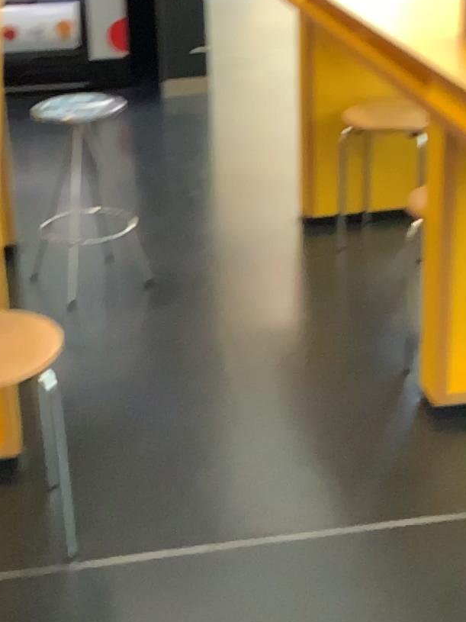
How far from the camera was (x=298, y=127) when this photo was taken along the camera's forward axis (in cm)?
410

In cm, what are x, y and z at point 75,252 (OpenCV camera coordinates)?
(-54, -20, 413)

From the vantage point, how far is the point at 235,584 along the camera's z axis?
8.19 feet

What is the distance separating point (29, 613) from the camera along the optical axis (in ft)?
7.96

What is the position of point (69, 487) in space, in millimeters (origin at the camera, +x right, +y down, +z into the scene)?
(-379, 407, 2829)

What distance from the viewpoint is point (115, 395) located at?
3225mm

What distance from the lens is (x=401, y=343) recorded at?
349 centimetres

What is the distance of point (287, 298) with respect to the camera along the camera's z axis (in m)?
3.78

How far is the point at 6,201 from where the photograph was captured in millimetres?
4518

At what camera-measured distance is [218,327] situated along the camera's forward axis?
11.8 ft

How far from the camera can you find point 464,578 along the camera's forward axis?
8.17 ft
